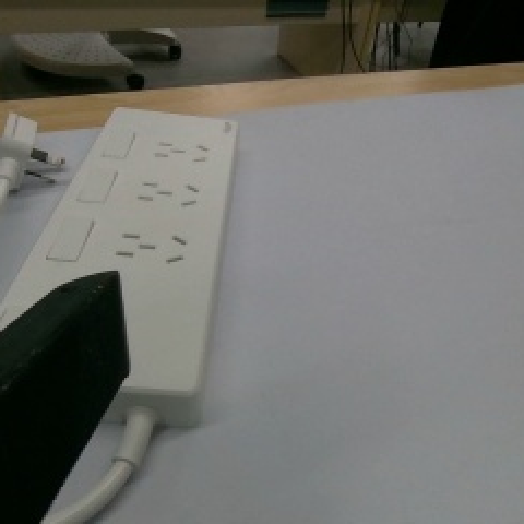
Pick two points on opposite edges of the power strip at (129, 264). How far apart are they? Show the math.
Real span ≈ 8.7 cm
Edges: (32, 251), (218, 277)
Span in pixels = √((218 - 32)² + (277 - 251)²) = 188 px
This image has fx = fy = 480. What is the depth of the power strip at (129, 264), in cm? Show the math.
Depth = focal length · real span / span in pixels = 480 · 8.7 / 188 = 22.2 cm
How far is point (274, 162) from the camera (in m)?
0.343
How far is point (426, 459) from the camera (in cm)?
19.5
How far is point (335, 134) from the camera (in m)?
0.387
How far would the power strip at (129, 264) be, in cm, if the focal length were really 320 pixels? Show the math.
Depth = focal length · real span / span in pixels = 320 · 8.7 / 188 = 14.8 cm
